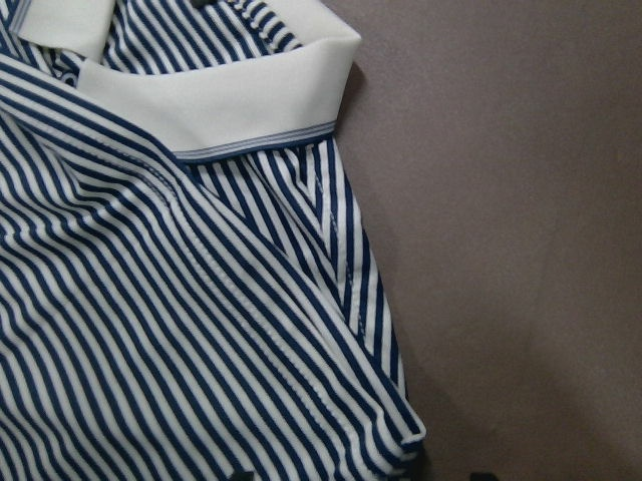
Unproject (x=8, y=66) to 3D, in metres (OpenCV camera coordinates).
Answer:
(-0.135, -0.074, 0.198)

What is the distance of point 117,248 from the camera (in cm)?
19.2

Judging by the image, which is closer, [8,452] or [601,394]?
[601,394]

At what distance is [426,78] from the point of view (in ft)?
0.628

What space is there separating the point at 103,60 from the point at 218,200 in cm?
9.7

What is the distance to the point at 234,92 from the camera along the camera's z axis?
193mm

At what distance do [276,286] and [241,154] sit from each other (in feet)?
0.185

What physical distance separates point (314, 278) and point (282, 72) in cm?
8.5

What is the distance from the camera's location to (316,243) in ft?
0.582

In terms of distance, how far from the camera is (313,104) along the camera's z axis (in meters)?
0.187

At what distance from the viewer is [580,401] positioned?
0.157 m

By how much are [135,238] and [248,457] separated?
0.096m

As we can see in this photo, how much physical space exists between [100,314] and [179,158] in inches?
2.77

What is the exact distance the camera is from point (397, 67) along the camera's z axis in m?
0.194

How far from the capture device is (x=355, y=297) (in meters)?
0.174

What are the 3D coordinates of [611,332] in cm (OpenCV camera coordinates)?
(10.0, 3.2, 16.0)

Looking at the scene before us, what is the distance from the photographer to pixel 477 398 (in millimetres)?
162

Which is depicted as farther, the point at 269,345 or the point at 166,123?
the point at 166,123

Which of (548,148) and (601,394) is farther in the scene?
(548,148)

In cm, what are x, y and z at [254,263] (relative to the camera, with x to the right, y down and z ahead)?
(-2.6, 0.9, 17.5)

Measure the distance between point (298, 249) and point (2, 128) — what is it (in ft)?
0.491
